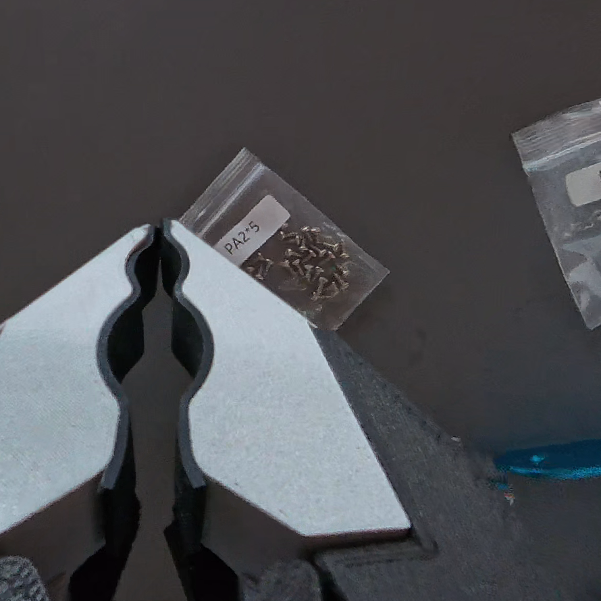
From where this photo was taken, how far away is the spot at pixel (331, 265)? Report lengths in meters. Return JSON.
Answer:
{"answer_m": 0.178}
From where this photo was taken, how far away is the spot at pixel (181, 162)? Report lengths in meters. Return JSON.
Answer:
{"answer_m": 0.173}
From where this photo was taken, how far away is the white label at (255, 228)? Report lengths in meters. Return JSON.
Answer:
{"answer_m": 0.175}
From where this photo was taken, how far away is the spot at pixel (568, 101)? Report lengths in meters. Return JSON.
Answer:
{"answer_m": 0.191}
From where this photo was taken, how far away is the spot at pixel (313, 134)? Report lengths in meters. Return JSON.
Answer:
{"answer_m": 0.180}
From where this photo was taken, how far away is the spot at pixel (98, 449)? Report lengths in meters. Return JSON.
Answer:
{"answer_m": 0.070}
